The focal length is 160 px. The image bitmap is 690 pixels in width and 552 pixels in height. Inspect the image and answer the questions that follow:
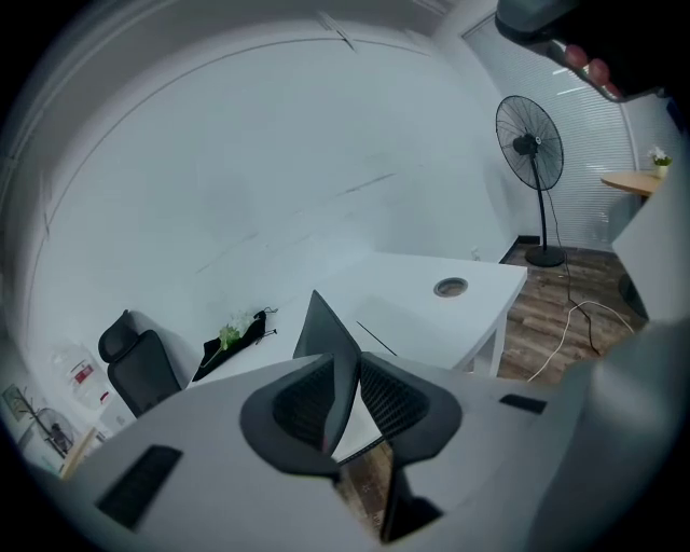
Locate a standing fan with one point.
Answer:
(530,147)

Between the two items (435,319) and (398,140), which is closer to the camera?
(435,319)

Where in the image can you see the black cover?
[321,323]

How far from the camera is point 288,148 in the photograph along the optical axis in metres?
0.555

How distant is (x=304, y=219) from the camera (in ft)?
2.072

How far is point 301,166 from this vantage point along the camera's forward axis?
0.587 meters

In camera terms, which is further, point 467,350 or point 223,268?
point 223,268

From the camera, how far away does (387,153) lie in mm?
691

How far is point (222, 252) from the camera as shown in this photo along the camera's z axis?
0.549m

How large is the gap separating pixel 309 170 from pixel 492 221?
4.739 feet

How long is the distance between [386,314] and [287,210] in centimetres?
54.4

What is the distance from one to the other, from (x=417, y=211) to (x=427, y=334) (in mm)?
762

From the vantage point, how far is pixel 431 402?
0.167 feet

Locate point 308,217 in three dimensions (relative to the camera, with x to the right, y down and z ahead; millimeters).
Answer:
(-151, -238, 635)

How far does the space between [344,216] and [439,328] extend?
58.8 cm

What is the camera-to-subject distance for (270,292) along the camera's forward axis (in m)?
0.634

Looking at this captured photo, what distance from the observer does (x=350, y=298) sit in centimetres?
44.3

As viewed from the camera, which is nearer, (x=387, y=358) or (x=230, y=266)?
(x=387, y=358)

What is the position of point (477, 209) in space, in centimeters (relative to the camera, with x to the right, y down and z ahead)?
(97.1, -48.7, 96.5)
